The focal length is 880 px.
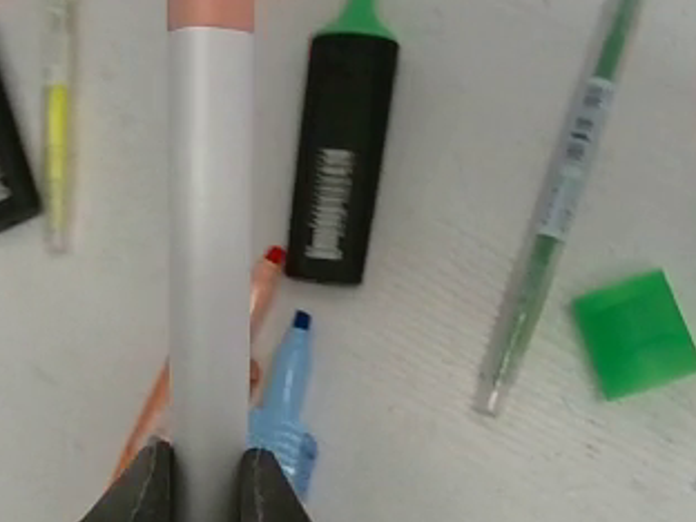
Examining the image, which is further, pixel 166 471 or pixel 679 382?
pixel 679 382

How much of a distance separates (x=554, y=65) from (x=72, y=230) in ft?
0.515

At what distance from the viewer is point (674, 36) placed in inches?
10.90

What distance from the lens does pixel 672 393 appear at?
0.255m

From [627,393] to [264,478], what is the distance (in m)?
0.149

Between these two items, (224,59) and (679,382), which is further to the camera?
(679,382)

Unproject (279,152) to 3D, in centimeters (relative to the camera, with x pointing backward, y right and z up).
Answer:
(-27.9, -2.2, 3.3)

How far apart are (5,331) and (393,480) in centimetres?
13.3

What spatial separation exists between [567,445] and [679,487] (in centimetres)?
3.2

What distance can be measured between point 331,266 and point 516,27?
0.093 m

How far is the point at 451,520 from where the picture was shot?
0.825 feet

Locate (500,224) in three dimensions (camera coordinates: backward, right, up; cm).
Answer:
(-26.9, 4.4, 1.0)

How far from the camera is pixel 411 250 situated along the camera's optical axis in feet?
0.882

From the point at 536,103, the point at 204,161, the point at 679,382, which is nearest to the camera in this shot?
the point at 204,161

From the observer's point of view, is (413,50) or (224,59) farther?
(413,50)

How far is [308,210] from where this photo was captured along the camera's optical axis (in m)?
0.262

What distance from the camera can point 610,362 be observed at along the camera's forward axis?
0.817ft

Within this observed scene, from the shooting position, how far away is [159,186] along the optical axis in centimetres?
28.0

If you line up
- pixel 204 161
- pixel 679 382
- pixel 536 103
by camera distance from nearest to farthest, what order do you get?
pixel 204 161 < pixel 679 382 < pixel 536 103

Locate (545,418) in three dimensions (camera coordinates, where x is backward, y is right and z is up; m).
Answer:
(-0.256, 0.056, -0.046)

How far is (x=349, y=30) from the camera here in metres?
0.273

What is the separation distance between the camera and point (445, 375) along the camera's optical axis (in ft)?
0.854
